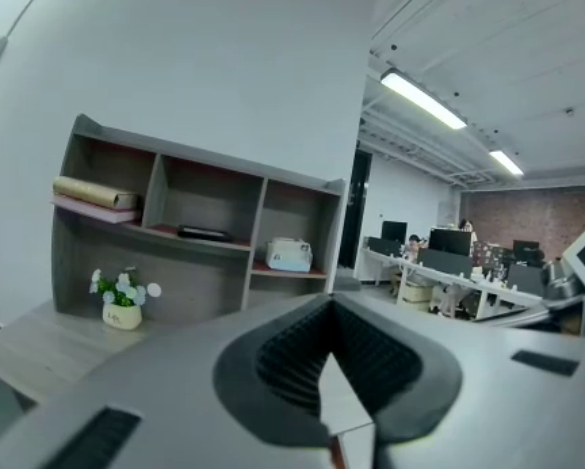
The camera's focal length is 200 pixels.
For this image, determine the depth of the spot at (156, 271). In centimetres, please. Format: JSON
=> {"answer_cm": 63.5}
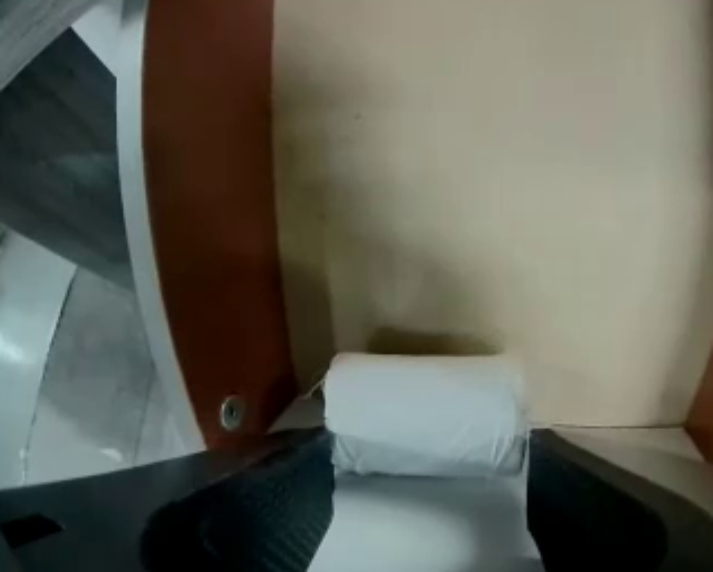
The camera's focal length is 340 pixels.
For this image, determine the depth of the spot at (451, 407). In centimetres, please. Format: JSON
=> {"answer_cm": 9.2}
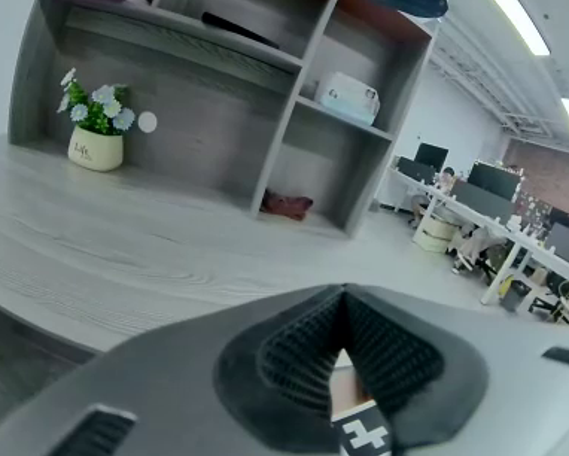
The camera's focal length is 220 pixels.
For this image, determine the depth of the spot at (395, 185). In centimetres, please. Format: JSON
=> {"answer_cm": 339.8}
